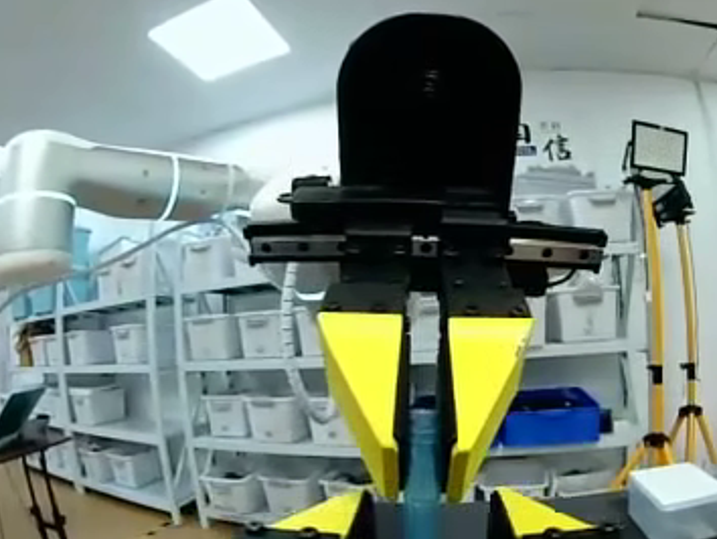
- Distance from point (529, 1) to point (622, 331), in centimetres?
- 176.0 cm
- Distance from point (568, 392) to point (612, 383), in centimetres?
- 30.0 cm
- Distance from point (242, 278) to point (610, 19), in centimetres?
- 238.4 cm
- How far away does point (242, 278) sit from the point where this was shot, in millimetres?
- 2154 mm
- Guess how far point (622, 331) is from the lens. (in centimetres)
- 181.9 cm
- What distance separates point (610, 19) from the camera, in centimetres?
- 171.2 cm
